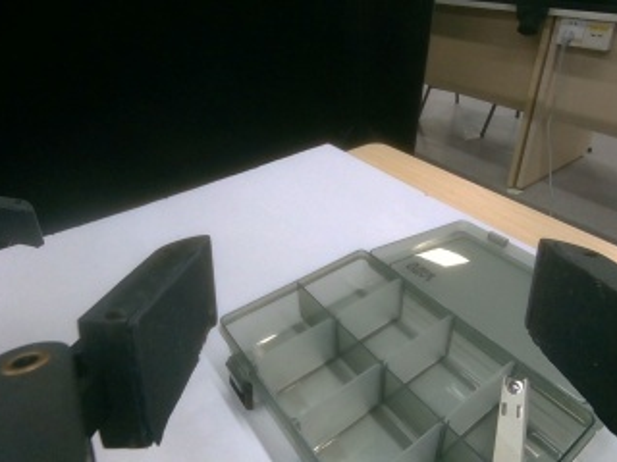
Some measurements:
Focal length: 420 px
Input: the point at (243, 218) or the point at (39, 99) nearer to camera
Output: the point at (243, 218)
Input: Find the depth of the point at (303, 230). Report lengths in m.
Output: roughly 0.444 metres
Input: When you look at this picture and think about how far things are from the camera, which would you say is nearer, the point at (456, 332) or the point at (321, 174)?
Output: the point at (456, 332)
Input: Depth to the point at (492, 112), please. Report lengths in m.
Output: roughly 2.250 metres
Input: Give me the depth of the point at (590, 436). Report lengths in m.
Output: roughly 0.207 metres
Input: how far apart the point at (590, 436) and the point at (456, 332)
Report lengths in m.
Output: roughly 0.094 metres
